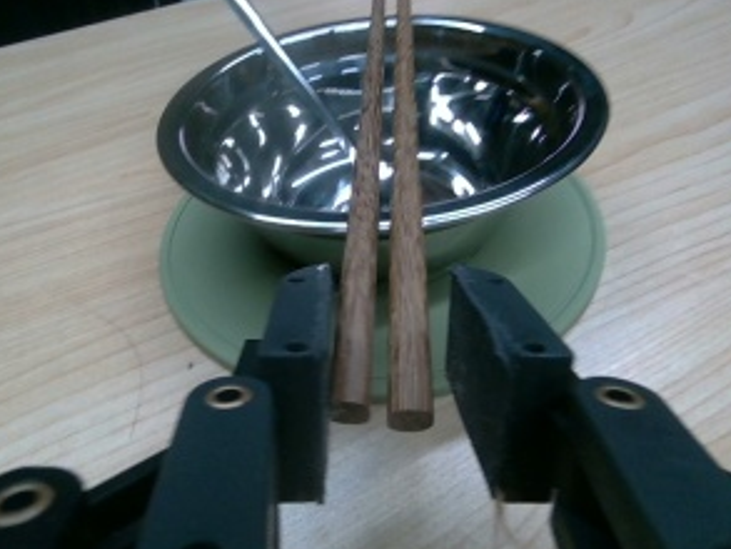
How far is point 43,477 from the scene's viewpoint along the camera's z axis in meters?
0.06

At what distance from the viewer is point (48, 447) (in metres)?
0.14

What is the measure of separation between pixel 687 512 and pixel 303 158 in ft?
0.59

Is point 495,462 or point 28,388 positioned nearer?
point 495,462

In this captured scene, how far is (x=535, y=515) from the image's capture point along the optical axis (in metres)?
0.13

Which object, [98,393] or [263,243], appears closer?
[98,393]

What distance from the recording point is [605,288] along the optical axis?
6.99 inches

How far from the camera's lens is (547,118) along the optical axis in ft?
0.58

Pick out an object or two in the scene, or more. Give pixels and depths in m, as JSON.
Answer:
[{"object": "bowl", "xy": [482, 121], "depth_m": 0.199}]

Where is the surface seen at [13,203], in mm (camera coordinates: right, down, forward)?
(-158, -32, 235)

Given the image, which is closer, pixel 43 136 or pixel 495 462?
pixel 495 462

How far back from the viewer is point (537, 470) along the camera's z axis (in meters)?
0.08

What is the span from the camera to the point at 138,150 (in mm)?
260

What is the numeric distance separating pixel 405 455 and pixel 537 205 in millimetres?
108

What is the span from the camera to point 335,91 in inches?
8.52

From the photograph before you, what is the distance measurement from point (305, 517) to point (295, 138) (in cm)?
13.9

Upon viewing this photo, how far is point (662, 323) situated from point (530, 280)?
0.04 m

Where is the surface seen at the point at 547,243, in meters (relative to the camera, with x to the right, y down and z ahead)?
(0.061, -0.011, 0.187)
